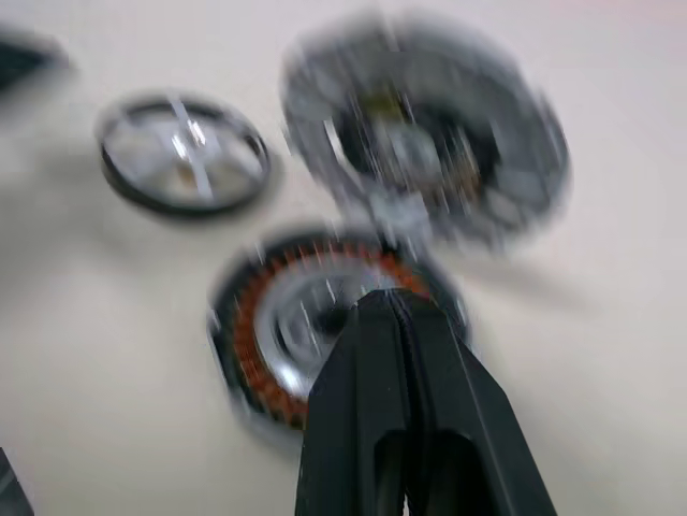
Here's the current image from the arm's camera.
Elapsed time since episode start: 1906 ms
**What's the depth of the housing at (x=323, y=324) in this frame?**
6.2 in

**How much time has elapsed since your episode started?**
1906 ms have elapsed since the episode started.

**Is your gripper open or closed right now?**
Closed

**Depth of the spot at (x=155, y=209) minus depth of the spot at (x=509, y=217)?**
2.5 in

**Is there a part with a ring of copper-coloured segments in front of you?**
Yes, there is

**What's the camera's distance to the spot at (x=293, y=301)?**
6.5 in

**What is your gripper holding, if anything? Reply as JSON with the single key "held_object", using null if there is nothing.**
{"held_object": null}

